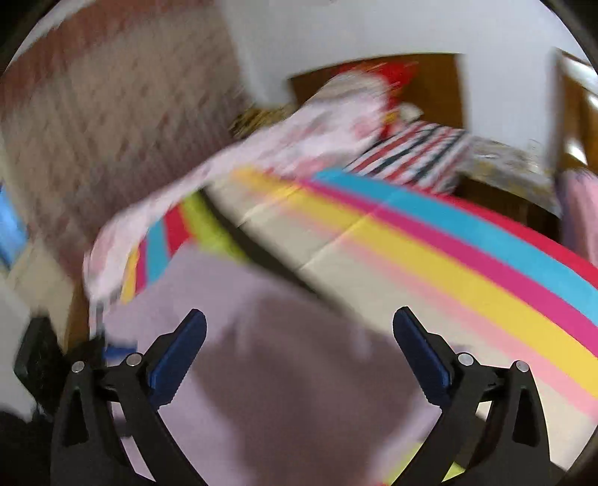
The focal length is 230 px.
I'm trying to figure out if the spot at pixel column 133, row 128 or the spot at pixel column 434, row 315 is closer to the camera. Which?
spot at pixel column 434, row 315
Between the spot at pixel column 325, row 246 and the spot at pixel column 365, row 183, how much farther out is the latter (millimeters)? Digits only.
88
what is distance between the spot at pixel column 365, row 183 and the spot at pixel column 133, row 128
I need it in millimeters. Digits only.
1886
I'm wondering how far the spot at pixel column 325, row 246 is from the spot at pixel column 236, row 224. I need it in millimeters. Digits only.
173
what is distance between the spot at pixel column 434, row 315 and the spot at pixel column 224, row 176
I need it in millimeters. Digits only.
545
